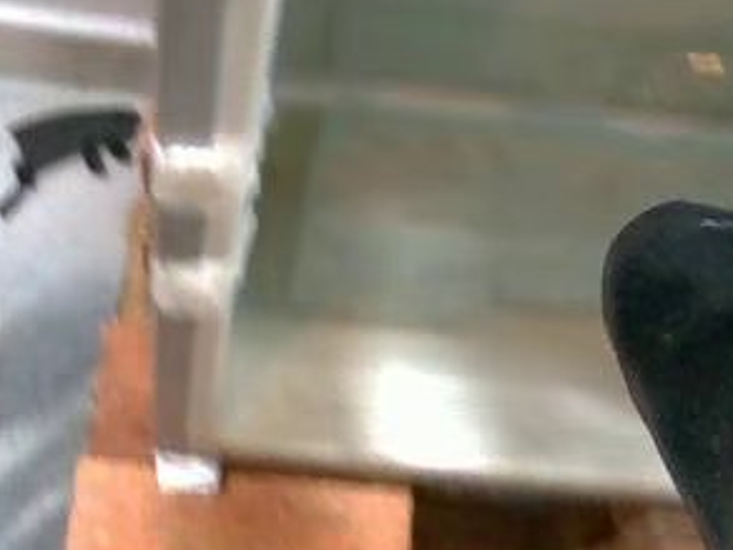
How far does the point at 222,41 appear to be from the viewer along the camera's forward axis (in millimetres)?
269

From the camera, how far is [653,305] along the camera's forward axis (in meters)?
0.096

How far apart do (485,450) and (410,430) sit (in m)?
0.043

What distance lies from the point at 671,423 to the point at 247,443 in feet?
1.630

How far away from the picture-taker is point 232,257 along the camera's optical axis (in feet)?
1.267

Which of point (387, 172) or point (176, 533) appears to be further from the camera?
point (176, 533)

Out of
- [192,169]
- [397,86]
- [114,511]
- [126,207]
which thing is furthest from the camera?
[126,207]

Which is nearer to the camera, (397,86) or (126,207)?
(397,86)

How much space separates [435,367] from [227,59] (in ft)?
1.162

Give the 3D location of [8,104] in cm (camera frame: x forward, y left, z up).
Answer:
(90.9, 33.0, 15.7)

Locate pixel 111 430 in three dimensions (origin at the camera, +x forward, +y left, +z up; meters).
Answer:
(0.609, 0.153, -0.094)

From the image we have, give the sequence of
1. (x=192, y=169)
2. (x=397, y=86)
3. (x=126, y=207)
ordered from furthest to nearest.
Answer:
1. (x=126, y=207)
2. (x=397, y=86)
3. (x=192, y=169)

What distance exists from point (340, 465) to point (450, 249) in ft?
0.468

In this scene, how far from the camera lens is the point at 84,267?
0.853 meters

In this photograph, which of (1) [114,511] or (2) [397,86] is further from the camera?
(1) [114,511]

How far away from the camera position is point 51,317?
0.829 m

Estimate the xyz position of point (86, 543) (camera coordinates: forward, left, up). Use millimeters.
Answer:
(580, 160, -154)

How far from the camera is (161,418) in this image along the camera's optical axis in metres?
0.542

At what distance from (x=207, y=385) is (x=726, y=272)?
42.7cm

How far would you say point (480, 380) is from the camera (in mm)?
605

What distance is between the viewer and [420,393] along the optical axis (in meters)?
0.598

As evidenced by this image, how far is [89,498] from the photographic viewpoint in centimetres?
59.1
